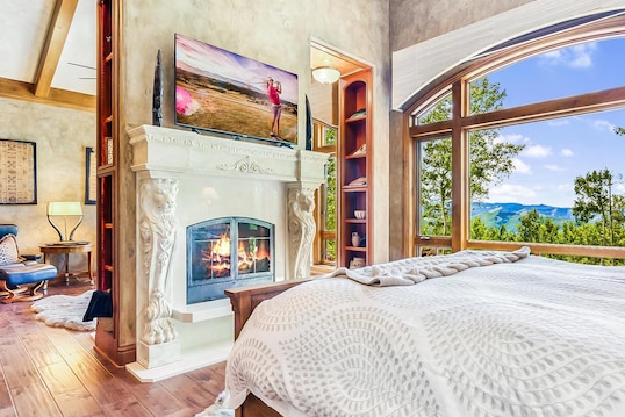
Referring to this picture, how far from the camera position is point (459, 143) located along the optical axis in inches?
165

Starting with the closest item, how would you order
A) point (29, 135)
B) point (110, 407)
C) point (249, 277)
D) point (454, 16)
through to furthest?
point (110, 407), point (249, 277), point (454, 16), point (29, 135)

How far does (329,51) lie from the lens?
4.24 meters

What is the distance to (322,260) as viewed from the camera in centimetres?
552

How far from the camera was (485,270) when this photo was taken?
1728mm

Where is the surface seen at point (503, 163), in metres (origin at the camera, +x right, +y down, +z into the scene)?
(2.02, -0.48, 3.96)

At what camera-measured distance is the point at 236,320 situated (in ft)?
4.96

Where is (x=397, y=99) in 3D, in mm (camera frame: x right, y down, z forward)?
(1047, -1327, 4657)

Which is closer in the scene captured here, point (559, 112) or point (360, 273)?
point (360, 273)

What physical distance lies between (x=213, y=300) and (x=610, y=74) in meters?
3.92

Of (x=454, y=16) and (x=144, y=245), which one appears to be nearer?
(x=144, y=245)

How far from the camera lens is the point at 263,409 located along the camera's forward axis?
1.32 m

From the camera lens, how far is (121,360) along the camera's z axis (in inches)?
108

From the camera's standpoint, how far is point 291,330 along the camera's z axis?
1204 mm

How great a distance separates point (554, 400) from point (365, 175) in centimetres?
416

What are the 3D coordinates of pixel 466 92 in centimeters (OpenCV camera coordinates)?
(172, -129, 423)

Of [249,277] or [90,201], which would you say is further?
[90,201]

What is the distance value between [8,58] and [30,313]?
12.5 feet

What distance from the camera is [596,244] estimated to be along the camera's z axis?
11.0 feet

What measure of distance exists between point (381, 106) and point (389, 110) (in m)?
0.15

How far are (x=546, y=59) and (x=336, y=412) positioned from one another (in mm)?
4031

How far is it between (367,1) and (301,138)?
6.88 feet

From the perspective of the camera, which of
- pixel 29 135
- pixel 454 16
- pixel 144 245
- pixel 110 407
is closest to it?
pixel 110 407
